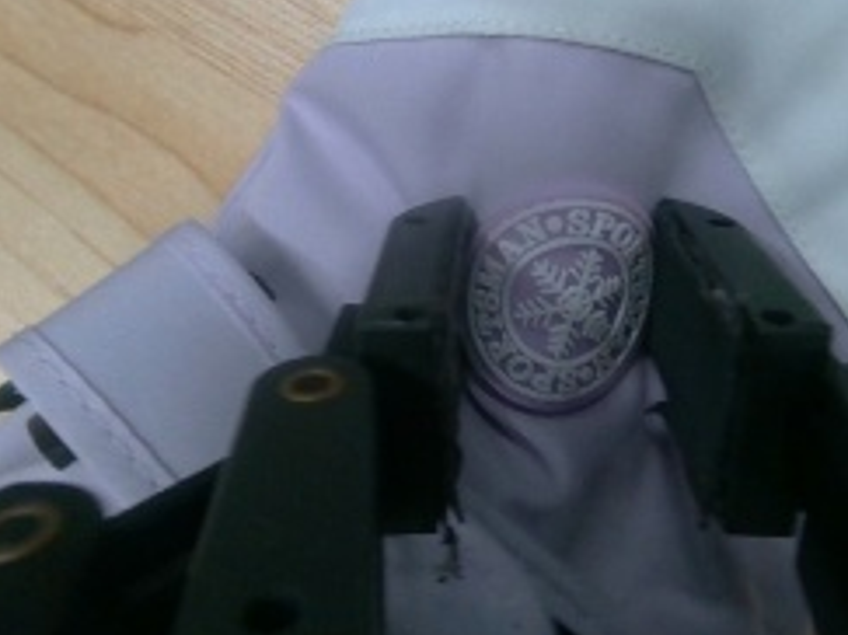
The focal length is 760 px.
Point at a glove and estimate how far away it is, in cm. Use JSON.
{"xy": [825, 26], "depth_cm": 10.0}
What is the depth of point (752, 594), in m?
0.082
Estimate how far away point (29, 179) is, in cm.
13.4
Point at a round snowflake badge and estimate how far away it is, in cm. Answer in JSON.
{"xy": [563, 266], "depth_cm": 9.3}
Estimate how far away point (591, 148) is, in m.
0.096
